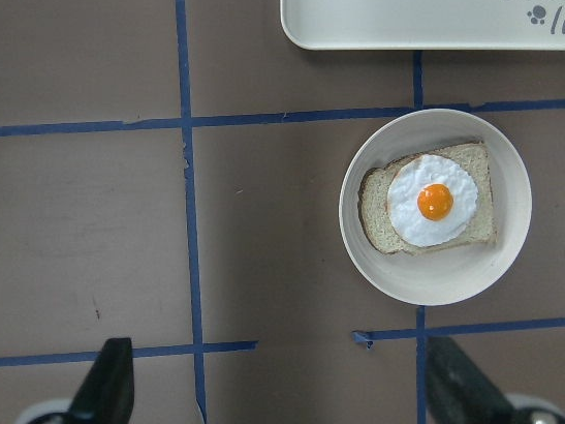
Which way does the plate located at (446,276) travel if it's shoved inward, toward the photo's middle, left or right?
left

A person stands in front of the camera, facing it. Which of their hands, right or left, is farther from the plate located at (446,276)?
right

